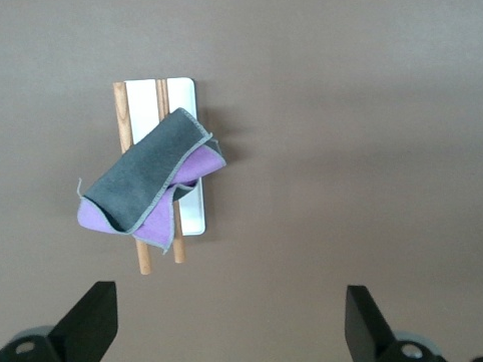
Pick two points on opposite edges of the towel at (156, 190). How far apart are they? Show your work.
True span: about 16.1 cm
Opposite edges: (114, 233), (211, 136)
Span in pixels = sqrt((211 - 114)^2 + (233 - 136)^2) = 137 px
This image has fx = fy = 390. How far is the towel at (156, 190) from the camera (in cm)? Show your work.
Depth = focal length * true span / span in pixels = 390 * 16.1 / 137 = 45.8 cm
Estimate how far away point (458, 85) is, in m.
0.578
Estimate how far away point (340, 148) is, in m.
0.594
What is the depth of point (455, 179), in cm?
60.9
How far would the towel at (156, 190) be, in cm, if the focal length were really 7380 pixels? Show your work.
Depth = focal length * true span / span in pixels = 7380 * 16.1 / 137 = 867.3 cm
